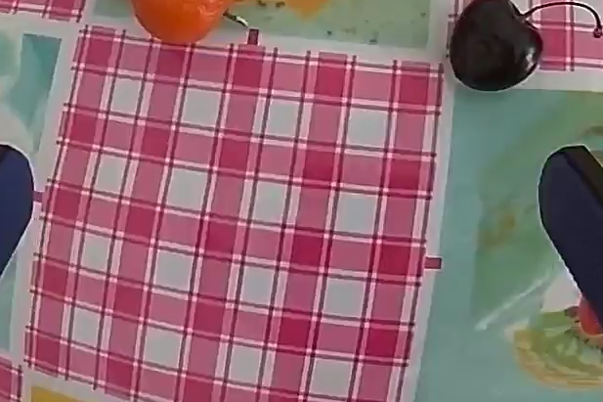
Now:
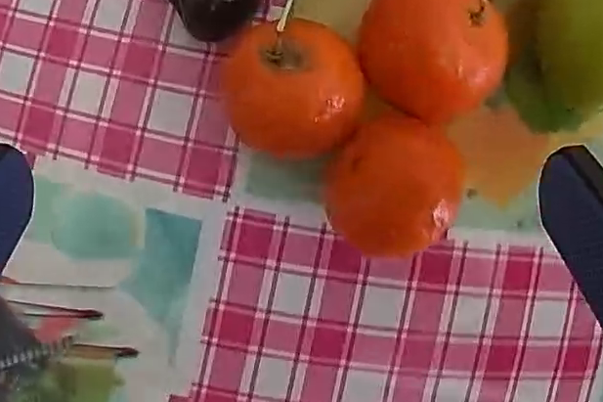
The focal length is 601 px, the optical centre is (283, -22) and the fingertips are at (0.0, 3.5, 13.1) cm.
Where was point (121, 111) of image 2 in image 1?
out of view
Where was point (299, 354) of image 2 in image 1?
[132, 151]
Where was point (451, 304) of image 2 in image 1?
[263, 107]
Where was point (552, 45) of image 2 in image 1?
out of view
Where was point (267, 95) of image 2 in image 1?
out of view
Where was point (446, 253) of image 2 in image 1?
[256, 58]
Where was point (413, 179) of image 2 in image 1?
out of view
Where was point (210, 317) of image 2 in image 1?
[64, 119]
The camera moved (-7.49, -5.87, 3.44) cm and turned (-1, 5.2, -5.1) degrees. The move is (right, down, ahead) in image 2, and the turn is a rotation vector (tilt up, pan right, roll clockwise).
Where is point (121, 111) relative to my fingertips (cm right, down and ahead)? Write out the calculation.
In image 1: out of view, so can't triangulate
Estimated depth ≈ 17.1 cm
Right of the camera ≈ -4.8 cm
Down from the camera ≈ 3.9 cm
From the fingertips = (right, down, depth) - fingertips = (-4.8, 3.9, 17.1) - (0.0, 3.5, 13.1) = (-4.8, 0.4, 4.0) cm
Between the fingers? no
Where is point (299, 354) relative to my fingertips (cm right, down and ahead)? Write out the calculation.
In image 1: (132, 151)
Lens distortion: large, but it has little effect on this depth
Without the rotation = (132, 151) rotated by (1, -5.2, 5.1) degrees = (59, 128)
Parallax in x = 59 - 299 = -240 px
Pixels from centre = 59 - 283 = -224 px
Depth = (focal length × move right - pixels from centre × move ahead) / parallax = (601 × (-7.49) - (-224) × 3.44) / (-240) = (-4501.49 - (-770.56)) / (-240) = -3730.93 / (-240) = 15.5 cm
Right of the camera ≈ 0.5 cm
Down from the camera ≈ 11.3 cm
From the fingertips = (right, down, depth) - fingertips = (0.5, 11.3, 15.5) - (0.0, 3.5, 13.1) = (0.5, 7.8, 2.4) cm
Between the fingers? no
